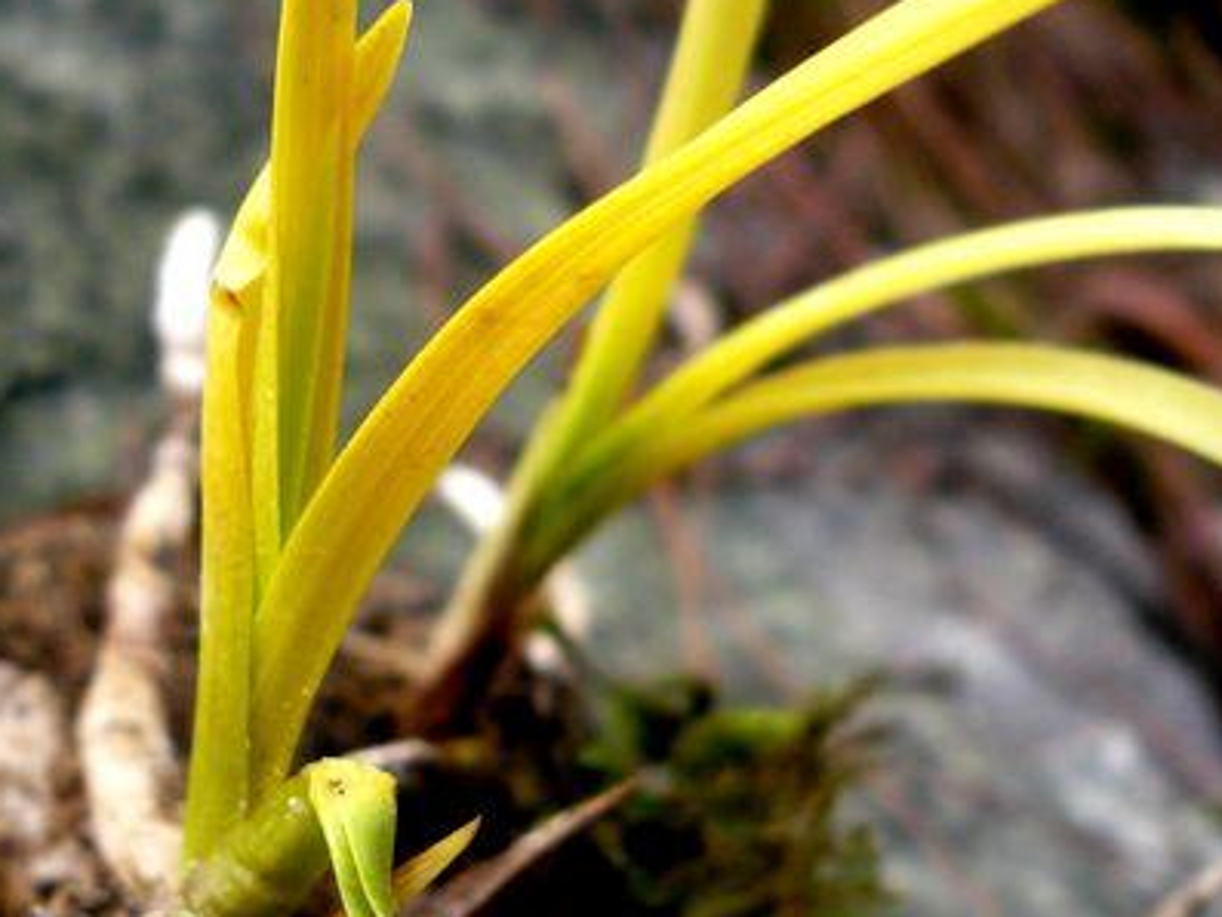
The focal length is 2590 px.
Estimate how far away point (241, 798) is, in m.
0.198
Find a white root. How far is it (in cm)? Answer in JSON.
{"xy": [152, 601], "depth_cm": 23.9}
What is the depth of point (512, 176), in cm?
34.3
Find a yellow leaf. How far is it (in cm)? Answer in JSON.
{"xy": [1149, 416], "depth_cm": 20.5}
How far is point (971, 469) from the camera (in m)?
0.348
